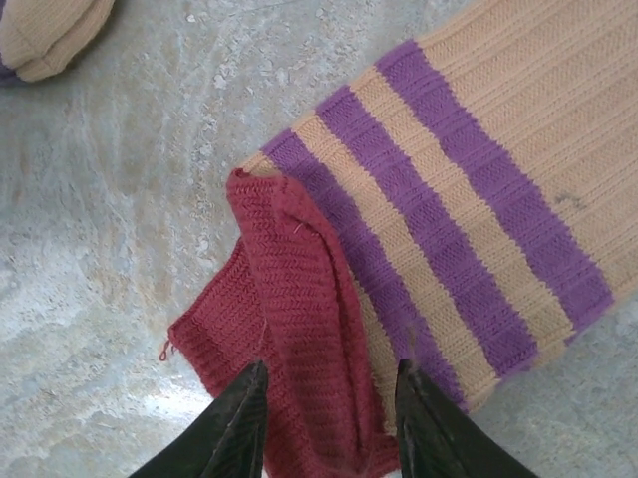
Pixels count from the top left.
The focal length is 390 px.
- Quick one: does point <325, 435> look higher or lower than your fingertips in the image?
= lower
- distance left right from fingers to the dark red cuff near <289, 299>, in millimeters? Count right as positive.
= -11
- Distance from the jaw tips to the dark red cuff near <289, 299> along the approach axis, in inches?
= 0.6
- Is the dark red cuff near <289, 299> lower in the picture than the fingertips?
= no
